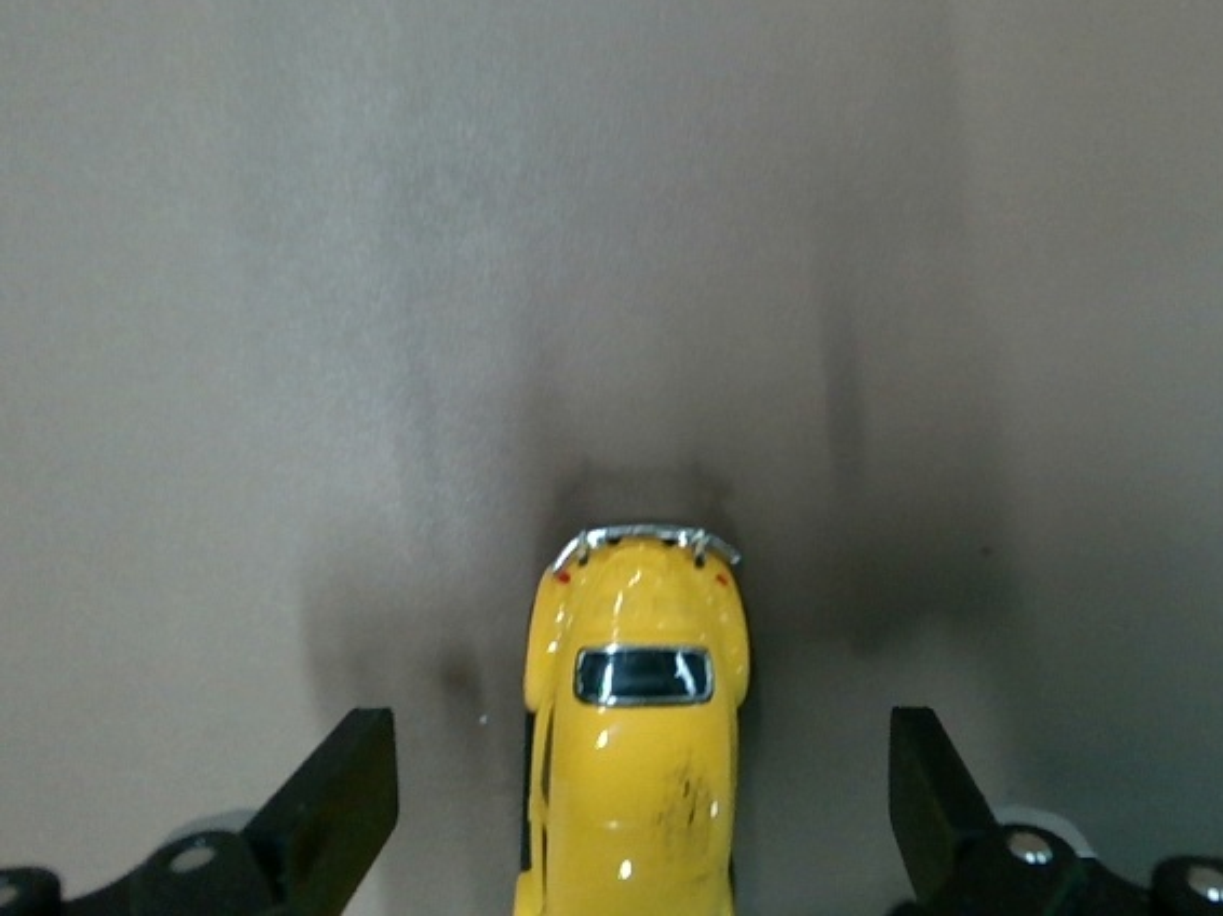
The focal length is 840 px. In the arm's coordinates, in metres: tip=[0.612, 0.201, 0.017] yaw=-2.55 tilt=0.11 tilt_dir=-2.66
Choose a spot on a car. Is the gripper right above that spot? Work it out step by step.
Car: pixel (632, 720)
Going straight down, the gripper lands at: (645, 723)
Offset right in the image ~ -0.004 m
Offset up in the image ~ 0.009 m
Image right, in the arm's axes = (cos(yaw), sin(yaw)) = (cos(-2.55), sin(-2.55)) = (-0.830, -0.558)
Image up, in the arm's axes = (-sin(yaw), cos(yaw)) = (0.558, -0.830)
Move = offset right * image right + offset up * image up = -0.004 * (-0.830, -0.558) + 0.009 * (0.558, -0.830) = (0.008, -0.005) m
Goal = tip + move = (0.612, 0.201) + (0.008, -0.005) = (0.620, 0.196) m
Length of the move = sqrt(0.008**2 + (-0.005)**2) = 0.009 m
Lined up (within 0.02 m)? 0.009 < 0.02, so yes
